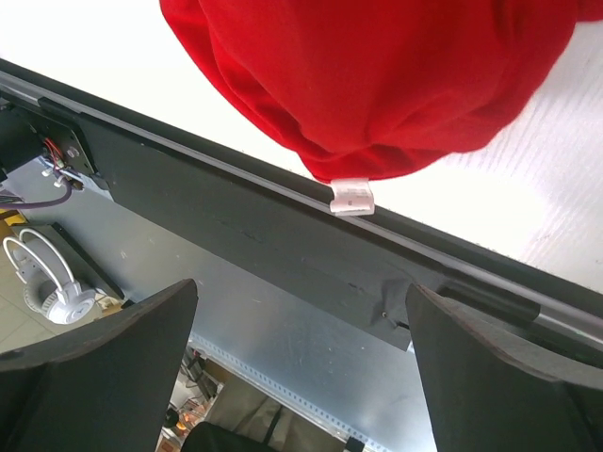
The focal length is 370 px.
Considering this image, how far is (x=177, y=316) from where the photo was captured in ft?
0.408

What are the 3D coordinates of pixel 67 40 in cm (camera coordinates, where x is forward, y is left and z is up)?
(30.9, 20.0, 16.2)

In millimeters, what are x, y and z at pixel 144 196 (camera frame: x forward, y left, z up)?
(420, 182, 40)

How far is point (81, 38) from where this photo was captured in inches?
11.66

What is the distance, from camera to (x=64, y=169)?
0.494 m

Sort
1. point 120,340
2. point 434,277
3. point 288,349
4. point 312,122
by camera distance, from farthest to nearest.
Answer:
point 288,349 > point 434,277 > point 312,122 > point 120,340

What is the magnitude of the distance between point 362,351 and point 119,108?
1.151 ft

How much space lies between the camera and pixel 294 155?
26.3cm

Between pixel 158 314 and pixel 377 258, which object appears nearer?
pixel 158 314

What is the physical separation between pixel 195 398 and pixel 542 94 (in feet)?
3.443

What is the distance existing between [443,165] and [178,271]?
43.2 centimetres

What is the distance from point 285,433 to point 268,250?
742 millimetres

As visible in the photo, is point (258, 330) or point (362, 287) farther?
point (258, 330)

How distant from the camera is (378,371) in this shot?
42.5 cm

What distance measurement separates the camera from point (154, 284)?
641mm

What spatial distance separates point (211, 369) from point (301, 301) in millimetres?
696

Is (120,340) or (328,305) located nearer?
(120,340)

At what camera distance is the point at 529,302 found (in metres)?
0.243

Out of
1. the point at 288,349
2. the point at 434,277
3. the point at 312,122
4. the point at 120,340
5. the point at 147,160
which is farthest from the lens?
the point at 288,349

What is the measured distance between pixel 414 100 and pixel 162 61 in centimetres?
20.9

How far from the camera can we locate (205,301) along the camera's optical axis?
56.0 cm

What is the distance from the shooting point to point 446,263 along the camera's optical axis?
25.9 centimetres

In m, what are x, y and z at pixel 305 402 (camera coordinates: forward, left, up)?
(0.653, -0.005, -0.306)
